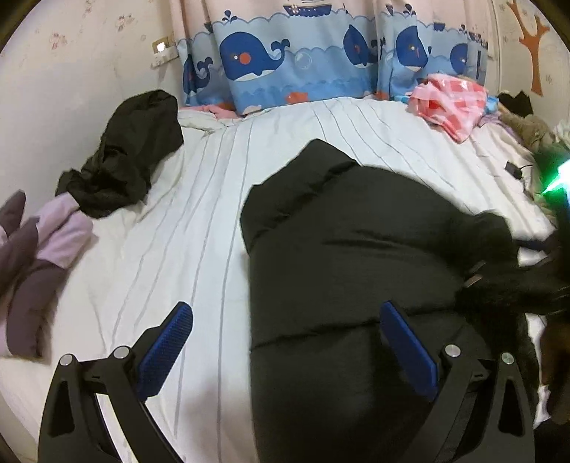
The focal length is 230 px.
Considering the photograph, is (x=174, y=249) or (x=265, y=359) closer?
(x=265, y=359)

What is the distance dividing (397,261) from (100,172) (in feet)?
2.143

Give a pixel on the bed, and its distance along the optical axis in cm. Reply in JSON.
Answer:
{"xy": [218, 199], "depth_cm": 52.1}

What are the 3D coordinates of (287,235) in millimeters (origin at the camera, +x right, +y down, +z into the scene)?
(2, 3, 196)

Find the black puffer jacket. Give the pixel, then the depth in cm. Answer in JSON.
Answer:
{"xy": [351, 259], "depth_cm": 15.1}

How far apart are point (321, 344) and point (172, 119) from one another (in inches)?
32.39

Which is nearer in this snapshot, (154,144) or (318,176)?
(318,176)

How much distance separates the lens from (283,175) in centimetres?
23.5

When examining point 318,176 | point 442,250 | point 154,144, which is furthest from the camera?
point 154,144

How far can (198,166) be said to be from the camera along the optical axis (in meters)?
0.675

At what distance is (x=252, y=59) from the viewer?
0.758 meters

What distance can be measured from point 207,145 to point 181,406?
0.769 metres

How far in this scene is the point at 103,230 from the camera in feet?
1.344

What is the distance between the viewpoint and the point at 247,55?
741mm

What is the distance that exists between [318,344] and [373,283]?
0.052 metres

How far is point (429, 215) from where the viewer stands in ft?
0.520

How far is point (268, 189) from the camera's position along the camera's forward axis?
0.784 feet

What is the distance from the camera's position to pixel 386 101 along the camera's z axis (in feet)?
2.480

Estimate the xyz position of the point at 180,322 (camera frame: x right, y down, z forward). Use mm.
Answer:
(-50, 43, 94)
